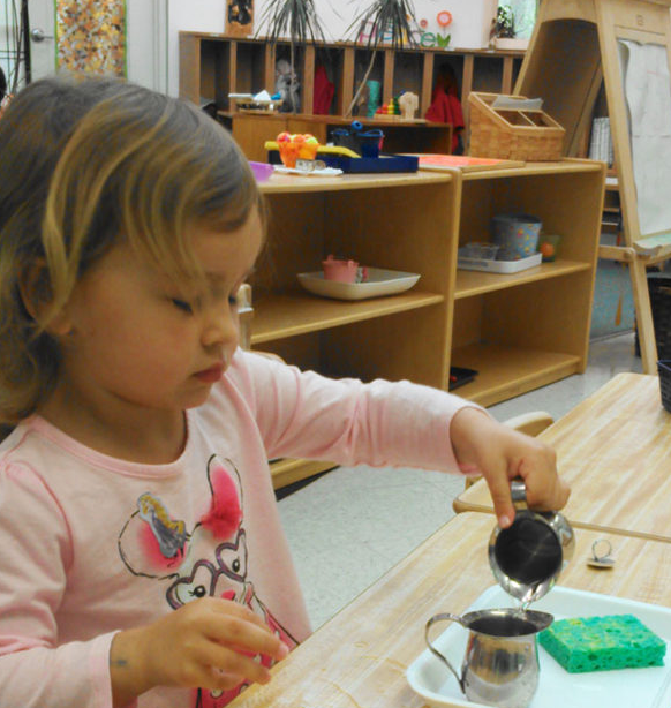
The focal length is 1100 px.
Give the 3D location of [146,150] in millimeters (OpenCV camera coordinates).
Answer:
(-144, -155, 854)

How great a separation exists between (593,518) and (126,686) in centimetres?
68

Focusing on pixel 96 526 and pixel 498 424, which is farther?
pixel 498 424

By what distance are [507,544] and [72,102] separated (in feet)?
1.68

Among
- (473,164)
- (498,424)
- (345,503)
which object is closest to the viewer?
(498,424)

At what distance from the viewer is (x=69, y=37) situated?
723 centimetres

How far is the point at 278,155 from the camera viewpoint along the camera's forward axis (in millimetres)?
3440

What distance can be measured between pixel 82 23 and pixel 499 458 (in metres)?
6.90

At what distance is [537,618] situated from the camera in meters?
0.84

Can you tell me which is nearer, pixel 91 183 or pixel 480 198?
pixel 91 183

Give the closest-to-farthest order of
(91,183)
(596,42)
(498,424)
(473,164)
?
1. (91,183)
2. (498,424)
3. (473,164)
4. (596,42)

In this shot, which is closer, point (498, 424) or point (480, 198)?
point (498, 424)

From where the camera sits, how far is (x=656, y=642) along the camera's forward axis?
0.90 meters

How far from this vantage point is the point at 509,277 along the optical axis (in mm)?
4024

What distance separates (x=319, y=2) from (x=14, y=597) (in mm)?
8319

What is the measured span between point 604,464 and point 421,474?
177 centimetres

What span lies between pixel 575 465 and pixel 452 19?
27.9 ft

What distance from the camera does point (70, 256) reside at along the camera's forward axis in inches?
33.0

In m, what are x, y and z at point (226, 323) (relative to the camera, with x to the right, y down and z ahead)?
(-0.09, -0.02, 0.88)

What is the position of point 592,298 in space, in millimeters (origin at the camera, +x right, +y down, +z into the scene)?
(1050, -229, 4479)

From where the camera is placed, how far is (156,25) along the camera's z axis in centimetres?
783

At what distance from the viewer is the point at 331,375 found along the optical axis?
3.74 m

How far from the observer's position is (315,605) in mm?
2316
